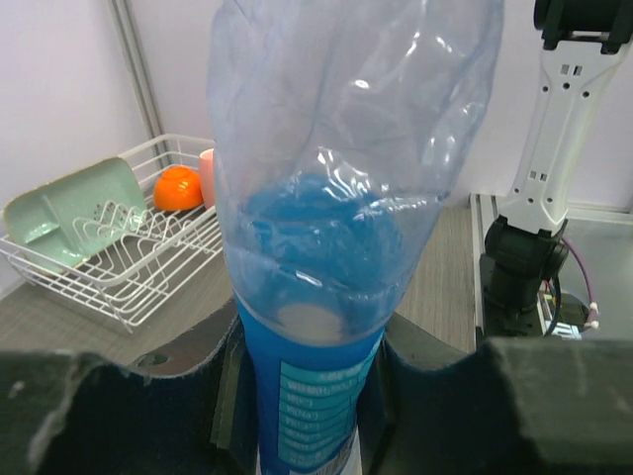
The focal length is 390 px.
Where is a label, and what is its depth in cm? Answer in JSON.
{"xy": [317, 400], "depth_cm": 8.5}
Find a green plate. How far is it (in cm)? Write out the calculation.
Position in the image: (41, 217)
Opposite edges: (17, 243), (141, 192)
Size in the image = √((141 - 17)² + (243 - 192)²) = 134 px
True size ≈ 21.2 cm
Distance = focal length · true size / size in the image = 390 · 21.2 / 134 = 61.7 cm
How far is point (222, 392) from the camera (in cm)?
7.6
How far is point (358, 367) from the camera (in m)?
0.083
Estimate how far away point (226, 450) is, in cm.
6.9
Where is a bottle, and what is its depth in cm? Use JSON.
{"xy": [348, 104], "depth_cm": 7.5}
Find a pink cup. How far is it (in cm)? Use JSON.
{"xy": [205, 167], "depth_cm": 70.6}
